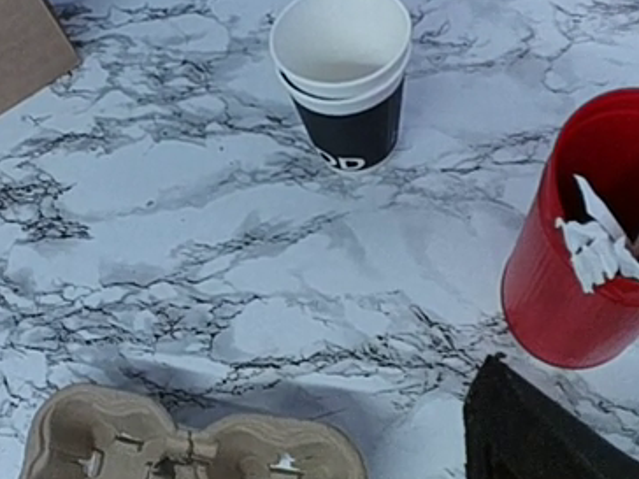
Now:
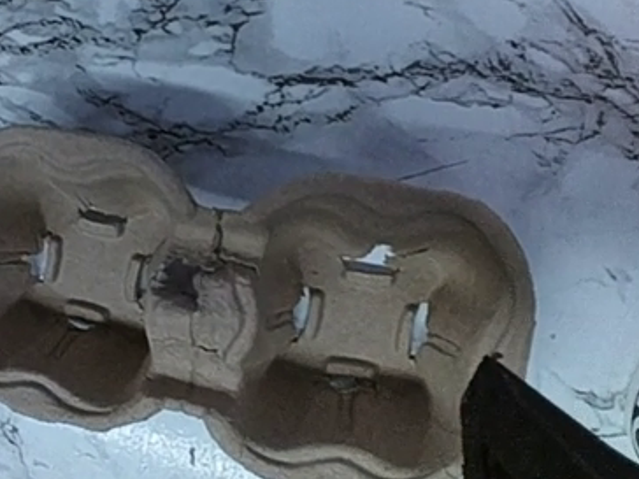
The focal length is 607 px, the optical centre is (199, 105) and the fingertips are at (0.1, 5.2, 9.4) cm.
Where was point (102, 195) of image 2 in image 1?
[129, 424]
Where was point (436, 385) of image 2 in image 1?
out of view
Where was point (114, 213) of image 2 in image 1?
[136, 438]
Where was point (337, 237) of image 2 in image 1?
[259, 450]
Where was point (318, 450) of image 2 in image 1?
out of view
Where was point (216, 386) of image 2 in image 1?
out of view
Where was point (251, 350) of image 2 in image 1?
out of view
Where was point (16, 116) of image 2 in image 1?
[81, 380]
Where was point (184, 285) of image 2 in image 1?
[168, 469]
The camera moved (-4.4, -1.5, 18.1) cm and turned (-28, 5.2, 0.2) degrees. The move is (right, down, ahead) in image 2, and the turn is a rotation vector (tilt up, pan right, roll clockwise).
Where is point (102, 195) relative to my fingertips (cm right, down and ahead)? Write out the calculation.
Match in image 1: (129, 424)
Lens distortion: too large to triangulate
Estimated depth ≈ 21.8 cm
Right of the camera = (x - centre x) * depth / focal length = (102 - 199) * 21.8 / 607 = -3.5 cm
Down from the camera = (y - centre y) * depth / focal length = (195 - 105) * 21.8 / 607 = 3.2 cm
From the fingertips = (right, down, depth) - fingertips = (-3.5, 3.2, 21.8) - (0.1, 5.2, 9.4) = (-3.6, -2.0, 12.4) cm
Would the fingertips close on that exact spot? no
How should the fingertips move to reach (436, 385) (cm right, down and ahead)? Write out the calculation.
Match in image 1: out of view, so can't triangulate
Estimated depth ≈ 19.2 cm
Right of the camera ≈ 8.5 cm
Down from the camera ≈ 10.1 cm
From the fingertips = (right, down, depth) - fingertips = (8.5, 10.1, 19.2) - (0.1, 5.2, 9.4) = (8.4, 4.9, 9.8) cm
Would the fingertips close on that exact spot? no
